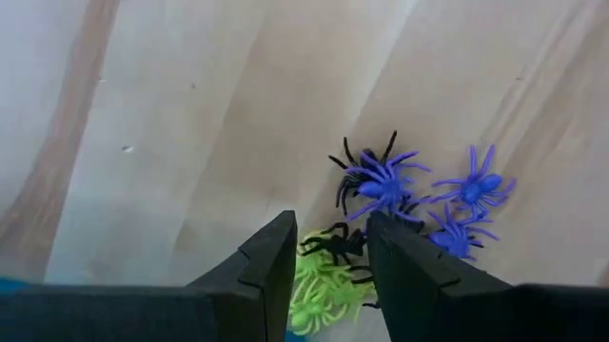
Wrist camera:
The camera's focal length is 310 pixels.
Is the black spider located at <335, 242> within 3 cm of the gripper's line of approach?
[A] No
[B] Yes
[B]
